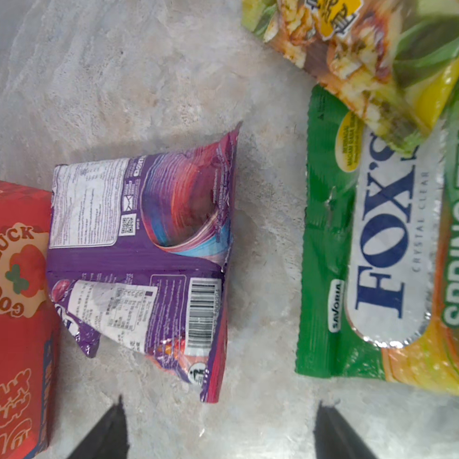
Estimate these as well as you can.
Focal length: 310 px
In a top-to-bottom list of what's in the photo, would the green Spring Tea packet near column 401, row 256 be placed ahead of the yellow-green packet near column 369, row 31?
No.

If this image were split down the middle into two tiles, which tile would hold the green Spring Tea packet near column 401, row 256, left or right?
Right.

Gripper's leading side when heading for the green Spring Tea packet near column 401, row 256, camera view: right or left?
Right.

